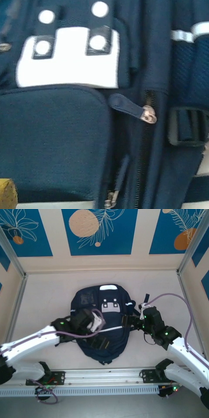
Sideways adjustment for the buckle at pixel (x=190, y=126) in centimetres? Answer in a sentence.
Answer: Seen from the wrist camera, the buckle at pixel (x=190, y=126) is offset from the fingertips by 5.1 cm right.
